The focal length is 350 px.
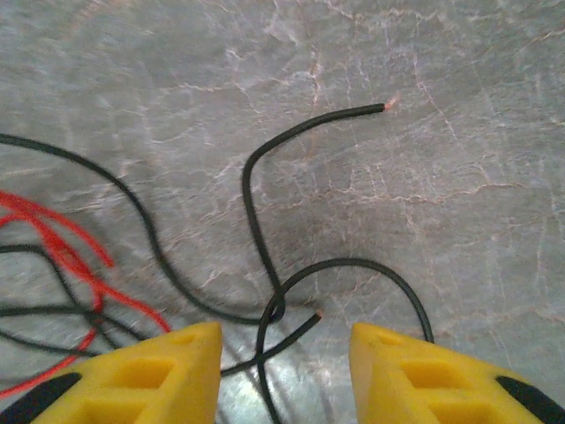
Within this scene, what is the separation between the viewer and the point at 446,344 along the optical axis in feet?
0.456

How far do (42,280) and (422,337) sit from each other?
0.167 m

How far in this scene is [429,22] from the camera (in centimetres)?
12.8

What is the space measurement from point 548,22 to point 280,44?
0.098 m

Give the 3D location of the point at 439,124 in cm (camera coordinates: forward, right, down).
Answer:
(13.1, 5.9, -3.3)

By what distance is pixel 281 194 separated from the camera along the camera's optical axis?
0.140 meters

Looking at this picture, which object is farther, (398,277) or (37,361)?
(37,361)

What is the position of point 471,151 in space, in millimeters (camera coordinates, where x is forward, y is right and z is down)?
(131, 71, -22)

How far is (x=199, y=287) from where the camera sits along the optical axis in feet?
0.483

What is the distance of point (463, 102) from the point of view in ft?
0.426

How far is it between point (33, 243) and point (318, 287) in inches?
5.04

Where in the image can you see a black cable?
[248,202]

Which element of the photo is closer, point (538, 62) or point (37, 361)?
point (538, 62)

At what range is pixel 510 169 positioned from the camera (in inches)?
5.13

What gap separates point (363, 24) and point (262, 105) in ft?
0.161

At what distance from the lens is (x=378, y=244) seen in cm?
13.8

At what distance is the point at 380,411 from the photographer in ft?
0.221
